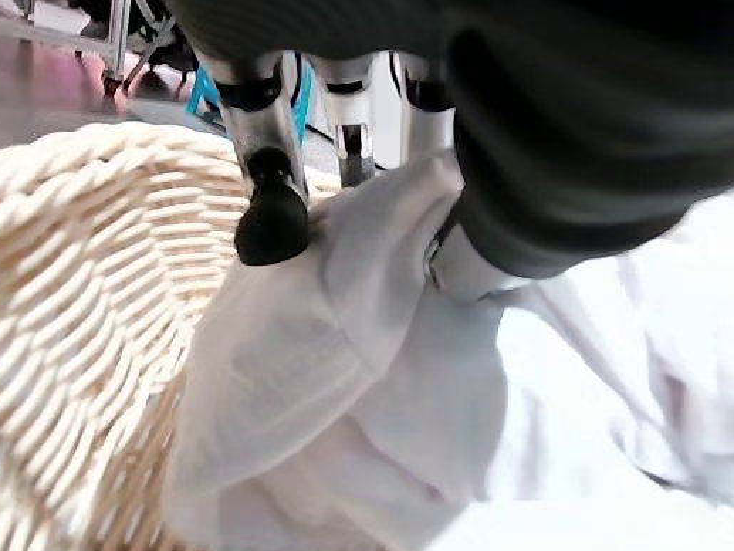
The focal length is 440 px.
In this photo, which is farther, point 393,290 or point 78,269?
point 78,269

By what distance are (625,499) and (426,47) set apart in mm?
127

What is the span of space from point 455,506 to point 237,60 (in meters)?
0.115

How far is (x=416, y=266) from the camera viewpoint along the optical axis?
0.105 metres

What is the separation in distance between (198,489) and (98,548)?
4.8cm

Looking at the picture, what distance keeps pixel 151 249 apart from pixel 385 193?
0.138 m

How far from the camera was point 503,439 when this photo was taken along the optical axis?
113 millimetres

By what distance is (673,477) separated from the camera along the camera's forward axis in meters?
0.143

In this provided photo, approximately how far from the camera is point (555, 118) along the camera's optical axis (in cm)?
5.6

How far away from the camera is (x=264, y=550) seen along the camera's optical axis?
0.137 m

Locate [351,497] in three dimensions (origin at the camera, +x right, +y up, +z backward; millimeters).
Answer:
(-4, -63, -120)

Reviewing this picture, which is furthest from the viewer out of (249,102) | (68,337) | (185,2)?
(68,337)

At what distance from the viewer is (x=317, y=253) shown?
11.1cm

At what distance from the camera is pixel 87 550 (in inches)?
5.29

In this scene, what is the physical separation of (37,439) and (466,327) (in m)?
0.140

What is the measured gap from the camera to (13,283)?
137mm

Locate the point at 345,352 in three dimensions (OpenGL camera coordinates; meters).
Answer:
(-0.005, -0.019, -0.107)

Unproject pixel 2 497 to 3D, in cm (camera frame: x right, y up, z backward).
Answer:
(-10.9, -6.6, -12.6)

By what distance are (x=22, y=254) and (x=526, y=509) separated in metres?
0.170

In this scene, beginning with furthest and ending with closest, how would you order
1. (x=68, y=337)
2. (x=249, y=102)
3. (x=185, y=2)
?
(x=68, y=337), (x=249, y=102), (x=185, y=2)

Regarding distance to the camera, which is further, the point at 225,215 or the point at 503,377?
the point at 225,215

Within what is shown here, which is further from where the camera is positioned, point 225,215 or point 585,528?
point 225,215

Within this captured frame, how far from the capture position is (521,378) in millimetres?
117
